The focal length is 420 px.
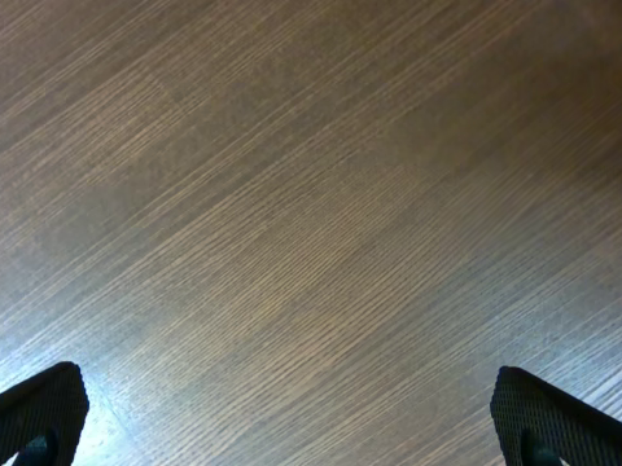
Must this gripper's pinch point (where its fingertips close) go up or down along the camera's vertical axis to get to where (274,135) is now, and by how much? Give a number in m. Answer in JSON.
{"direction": "up", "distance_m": 0.102}

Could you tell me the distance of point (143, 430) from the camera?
285 mm

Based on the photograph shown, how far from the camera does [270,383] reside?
0.938ft

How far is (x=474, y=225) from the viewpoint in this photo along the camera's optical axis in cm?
28.9

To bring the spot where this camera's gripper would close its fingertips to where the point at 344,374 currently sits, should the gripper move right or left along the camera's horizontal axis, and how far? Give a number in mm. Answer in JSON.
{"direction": "right", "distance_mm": 27}

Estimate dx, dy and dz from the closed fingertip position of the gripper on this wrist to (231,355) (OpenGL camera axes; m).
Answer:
(-0.050, -0.050, -0.192)

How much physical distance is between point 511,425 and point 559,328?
23.4 centimetres

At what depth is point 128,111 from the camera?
291mm

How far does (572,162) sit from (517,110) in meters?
0.05

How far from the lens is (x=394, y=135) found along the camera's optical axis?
291mm

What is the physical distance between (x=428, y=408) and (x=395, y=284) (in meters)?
0.09

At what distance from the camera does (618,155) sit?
29.0 centimetres

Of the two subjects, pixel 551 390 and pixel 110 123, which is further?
pixel 110 123

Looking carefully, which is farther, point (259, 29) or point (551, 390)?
point (259, 29)

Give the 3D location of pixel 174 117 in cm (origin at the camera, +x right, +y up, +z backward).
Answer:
(-9.6, 8.2, -29.1)

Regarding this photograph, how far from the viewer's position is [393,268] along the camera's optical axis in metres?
0.29

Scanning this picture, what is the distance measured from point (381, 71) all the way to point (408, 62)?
20mm

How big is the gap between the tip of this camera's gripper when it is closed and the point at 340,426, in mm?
215

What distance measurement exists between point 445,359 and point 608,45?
9.46 inches

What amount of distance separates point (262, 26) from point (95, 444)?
0.32m

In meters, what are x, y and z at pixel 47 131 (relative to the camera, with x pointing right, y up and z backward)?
(-0.189, 0.073, -0.290)

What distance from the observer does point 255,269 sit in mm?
288

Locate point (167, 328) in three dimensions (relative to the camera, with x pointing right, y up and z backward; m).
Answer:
(-0.099, -0.066, -0.287)

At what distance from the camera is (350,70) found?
292 millimetres

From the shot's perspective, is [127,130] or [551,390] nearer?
[551,390]
